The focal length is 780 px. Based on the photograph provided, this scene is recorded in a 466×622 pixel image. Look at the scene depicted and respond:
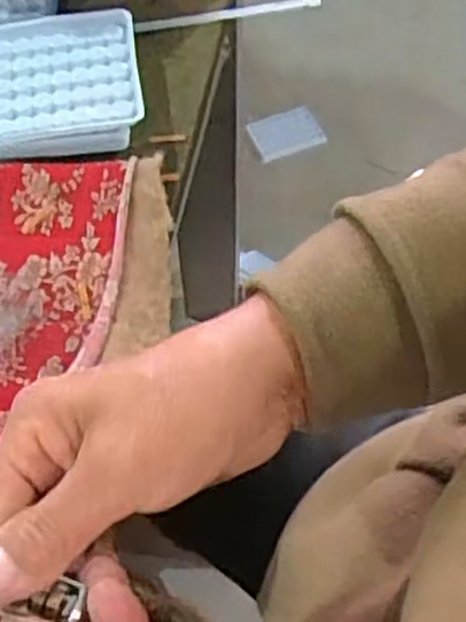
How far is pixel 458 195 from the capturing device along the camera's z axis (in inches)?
11.14

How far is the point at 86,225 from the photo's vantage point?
1.374 ft

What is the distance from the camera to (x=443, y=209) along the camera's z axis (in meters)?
0.280

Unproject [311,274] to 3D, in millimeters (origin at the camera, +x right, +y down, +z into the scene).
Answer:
(28, -13, 273)

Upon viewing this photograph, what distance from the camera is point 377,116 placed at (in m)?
1.389

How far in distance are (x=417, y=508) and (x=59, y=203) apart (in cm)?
24.4

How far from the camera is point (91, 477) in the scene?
246 millimetres

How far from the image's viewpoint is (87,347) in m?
0.386

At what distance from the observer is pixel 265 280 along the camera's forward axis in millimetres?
274

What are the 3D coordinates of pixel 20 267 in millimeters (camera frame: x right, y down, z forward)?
(-111, -23, 408)

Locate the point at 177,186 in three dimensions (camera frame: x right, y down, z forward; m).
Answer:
(-0.032, -0.073, 0.449)

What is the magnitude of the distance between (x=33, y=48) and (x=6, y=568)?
331 millimetres

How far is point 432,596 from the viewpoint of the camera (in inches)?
9.47

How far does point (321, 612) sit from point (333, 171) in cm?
102.7

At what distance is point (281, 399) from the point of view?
10.75 inches

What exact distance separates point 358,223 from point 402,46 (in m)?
1.292
